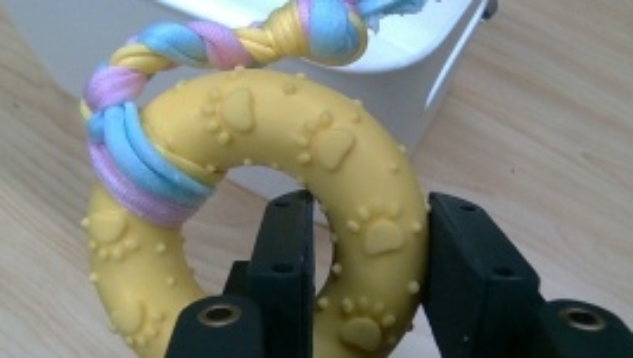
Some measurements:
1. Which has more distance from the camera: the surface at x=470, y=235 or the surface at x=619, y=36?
The surface at x=619, y=36.
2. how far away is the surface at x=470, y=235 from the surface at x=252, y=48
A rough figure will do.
58 mm.
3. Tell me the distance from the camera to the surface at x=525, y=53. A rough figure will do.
386 mm.
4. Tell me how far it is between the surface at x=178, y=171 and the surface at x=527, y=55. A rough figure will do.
355 mm.
